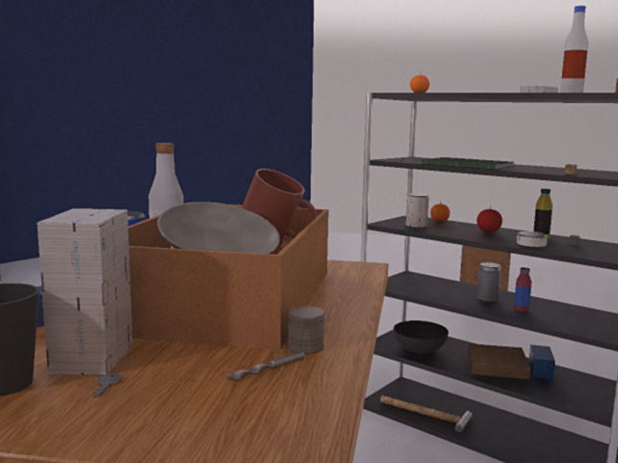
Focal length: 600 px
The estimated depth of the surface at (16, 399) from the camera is 615 mm.
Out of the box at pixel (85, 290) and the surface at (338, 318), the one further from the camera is the surface at (338, 318).
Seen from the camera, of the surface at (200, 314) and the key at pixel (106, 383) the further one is the surface at (200, 314).
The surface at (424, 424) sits 2027 mm from the camera.
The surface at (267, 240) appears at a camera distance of 886 mm.
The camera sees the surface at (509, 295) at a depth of 2009 mm.
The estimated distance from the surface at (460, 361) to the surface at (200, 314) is 1449 mm.
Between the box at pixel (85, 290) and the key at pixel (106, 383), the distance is 101 mm.
